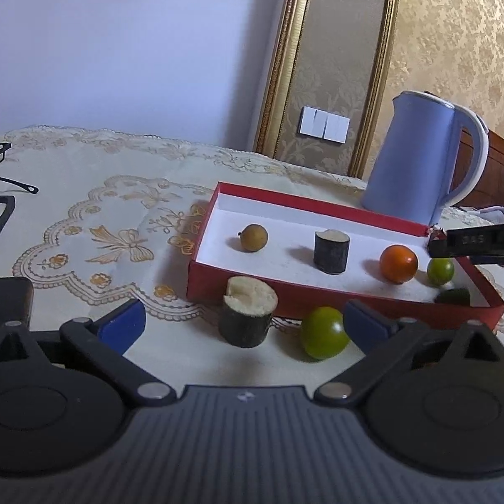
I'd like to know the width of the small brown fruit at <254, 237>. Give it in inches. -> Maybe 1.1in.
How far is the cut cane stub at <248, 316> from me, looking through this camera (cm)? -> Its depth is about 17.5cm.
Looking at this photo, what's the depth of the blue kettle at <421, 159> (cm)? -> Looks like 42.9cm.
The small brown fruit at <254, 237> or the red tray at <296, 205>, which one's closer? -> The small brown fruit is the nearer one.
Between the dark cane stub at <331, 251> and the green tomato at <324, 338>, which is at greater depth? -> The dark cane stub is farther.
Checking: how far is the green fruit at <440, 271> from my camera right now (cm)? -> About 29.0cm from the camera.
